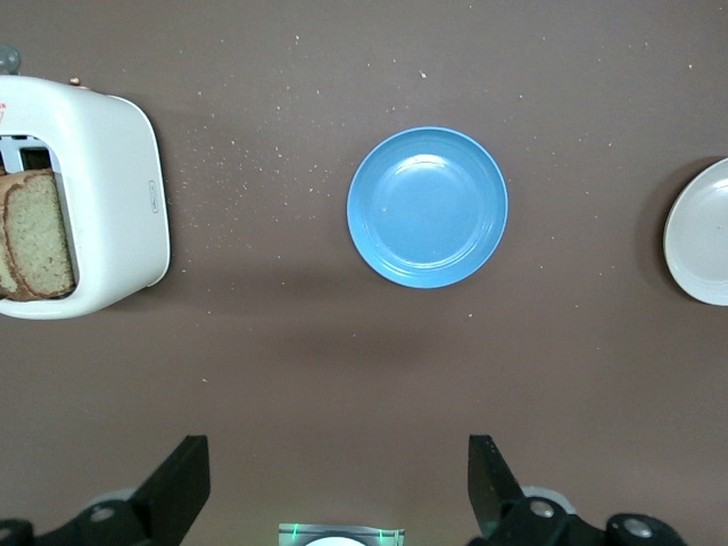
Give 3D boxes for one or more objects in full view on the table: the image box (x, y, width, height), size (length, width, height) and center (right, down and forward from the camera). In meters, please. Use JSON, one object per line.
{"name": "blue plate", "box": [347, 127, 160, 161], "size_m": [0.193, 0.191, 0.021], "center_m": [0.078, -0.080, 0.557]}

